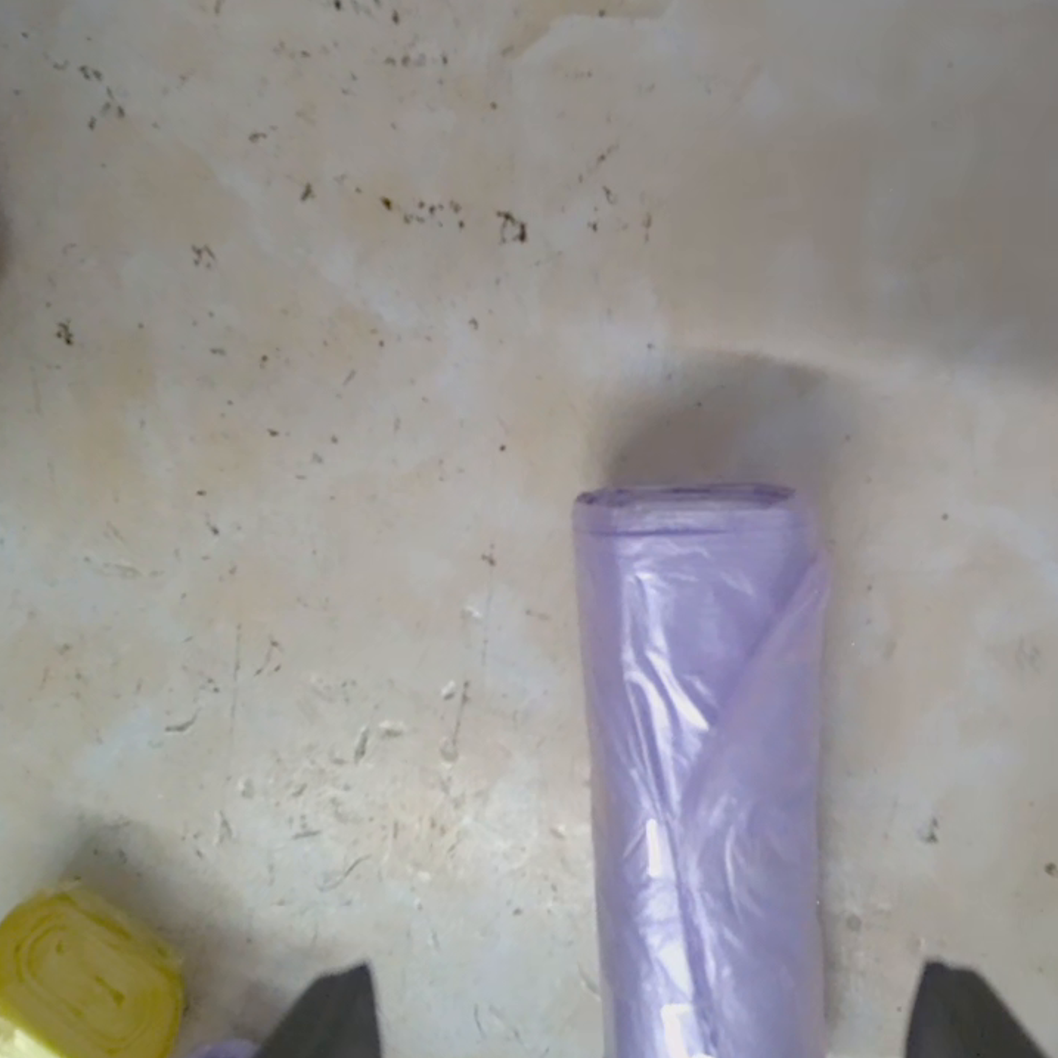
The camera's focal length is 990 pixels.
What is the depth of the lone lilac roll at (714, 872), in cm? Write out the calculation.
True span ≈ 3.5 cm
Opposite edges: (595, 878), (822, 867)
Apparent span = sqrt((822 - 595)^2 + (878 - 867)^2) = 227 px
Distance from the camera = focal length * true span / apparent span = 990 * 3.5 / 227 = 15.3 cm
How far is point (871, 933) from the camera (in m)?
0.178
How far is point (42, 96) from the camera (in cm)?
18.5
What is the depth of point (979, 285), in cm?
15.8
